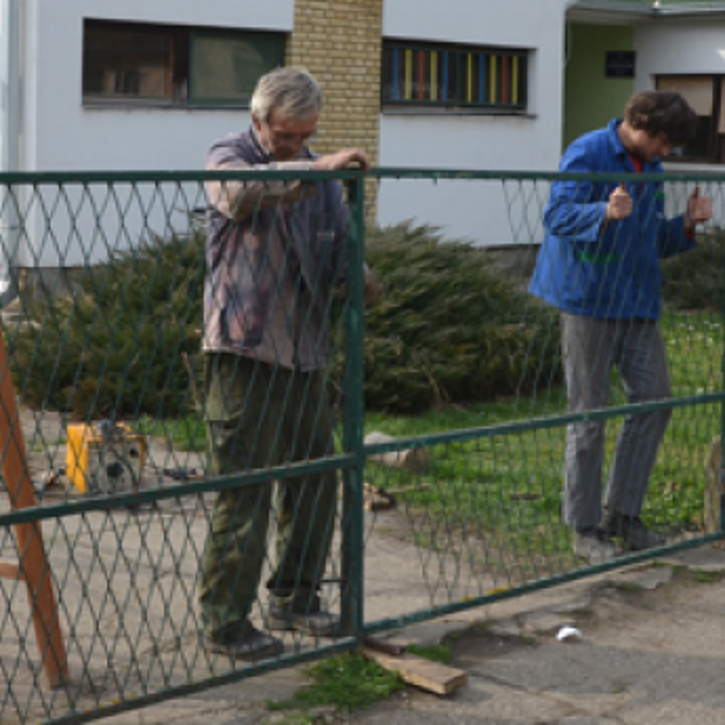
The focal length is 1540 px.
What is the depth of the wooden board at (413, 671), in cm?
468.8
